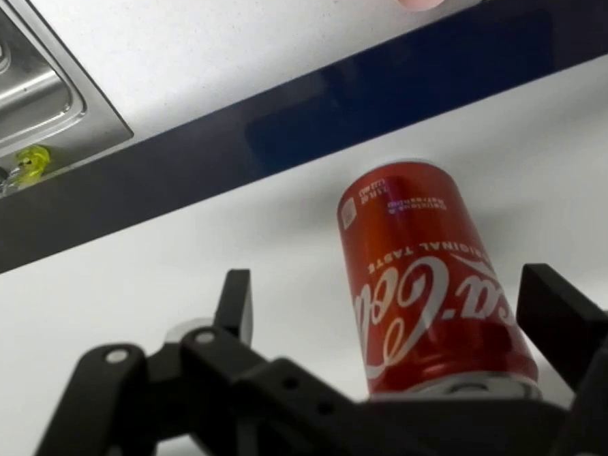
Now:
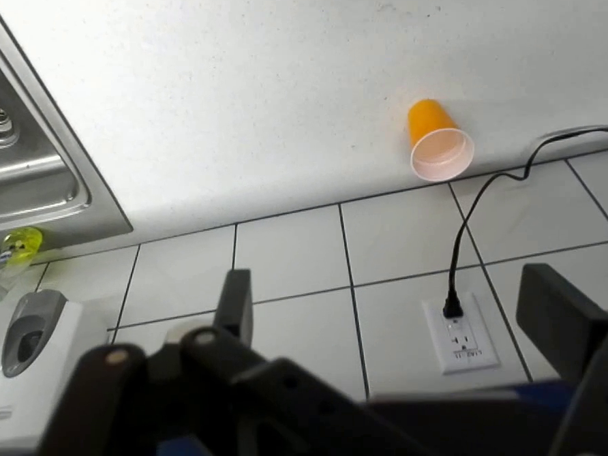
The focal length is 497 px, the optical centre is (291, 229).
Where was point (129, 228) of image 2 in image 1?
[129, 134]
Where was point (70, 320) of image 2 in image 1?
hidden
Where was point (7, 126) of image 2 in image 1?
out of view
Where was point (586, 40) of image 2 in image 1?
out of view
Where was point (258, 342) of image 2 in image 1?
[262, 207]
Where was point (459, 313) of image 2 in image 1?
hidden
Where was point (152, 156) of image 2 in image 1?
[134, 46]
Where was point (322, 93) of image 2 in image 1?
out of view
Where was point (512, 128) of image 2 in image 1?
out of view
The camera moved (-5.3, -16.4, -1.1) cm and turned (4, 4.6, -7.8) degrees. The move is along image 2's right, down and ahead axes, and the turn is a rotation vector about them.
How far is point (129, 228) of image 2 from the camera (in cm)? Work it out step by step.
Match in image 1: (129, 134)
Lens distortion: small
Without the rotation = (129, 134) rotated by (-4, -4.6, 7.8) degrees = (99, 143)
Parallax in y = 143 - 228 = -85 px
Pixels from centre = 143 - 229 = -86 px
Depth = (focal length · move down - pixels from centre · move ahead) / parallax = (497 · (-16.4) - (-86) · (-1.1)) / (-85) = (-8150.8 - 94.6) / (-85) = -8245.4 / (-85) = 97.0 cm
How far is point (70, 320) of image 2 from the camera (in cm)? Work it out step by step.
Match in image 1: hidden, so can't triangulate
Depth ≈ 76.7 cm
